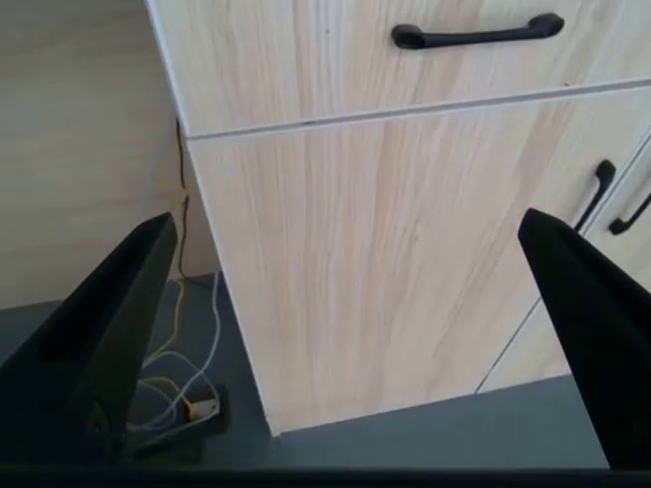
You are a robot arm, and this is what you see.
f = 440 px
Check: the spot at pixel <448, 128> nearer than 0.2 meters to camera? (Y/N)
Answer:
N.
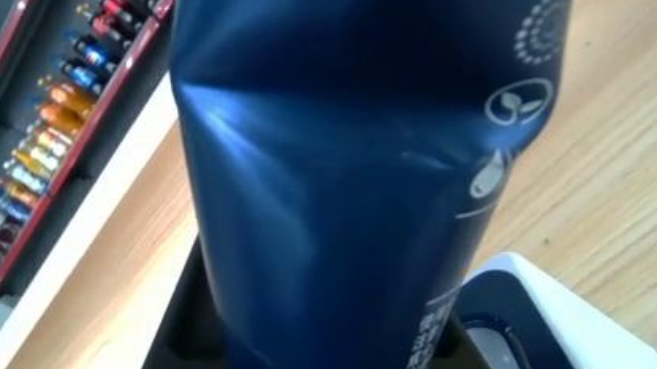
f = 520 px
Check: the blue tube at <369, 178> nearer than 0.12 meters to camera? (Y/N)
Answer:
Y.
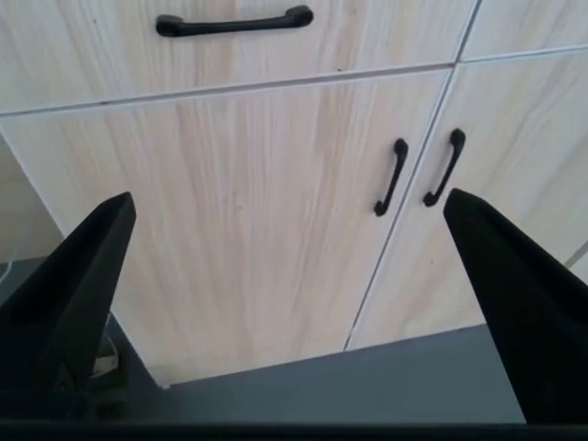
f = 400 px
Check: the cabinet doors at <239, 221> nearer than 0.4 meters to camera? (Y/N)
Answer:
N.
